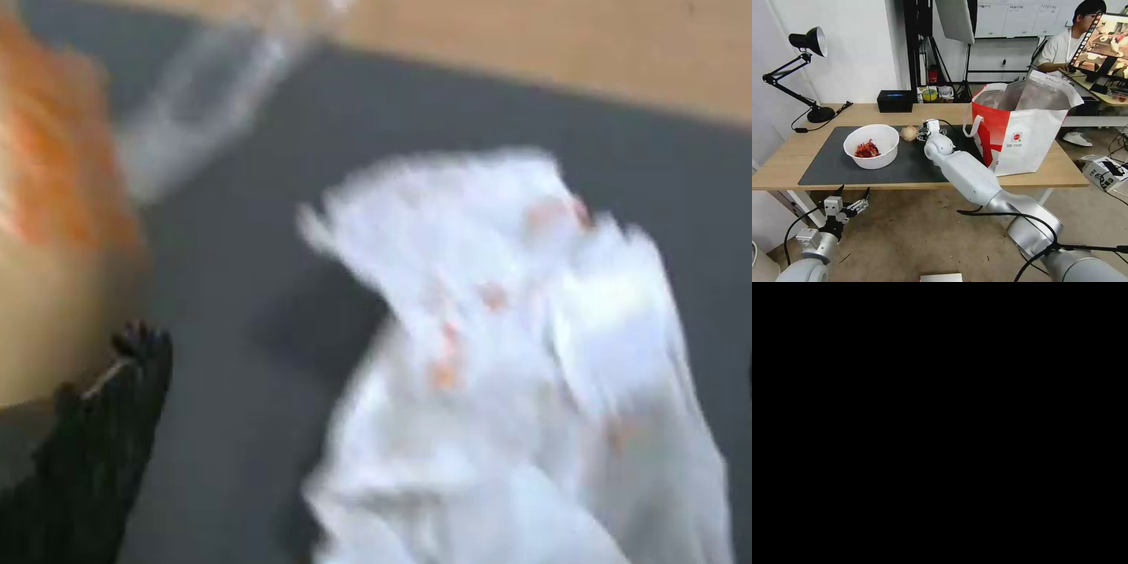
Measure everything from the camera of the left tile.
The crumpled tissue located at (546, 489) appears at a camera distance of 111 millimetres.
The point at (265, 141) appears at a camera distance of 183 millimetres.
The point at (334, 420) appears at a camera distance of 142 millimetres.
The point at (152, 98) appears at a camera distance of 188 millimetres.
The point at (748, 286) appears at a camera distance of 165 millimetres.
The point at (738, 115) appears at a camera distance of 201 millimetres.
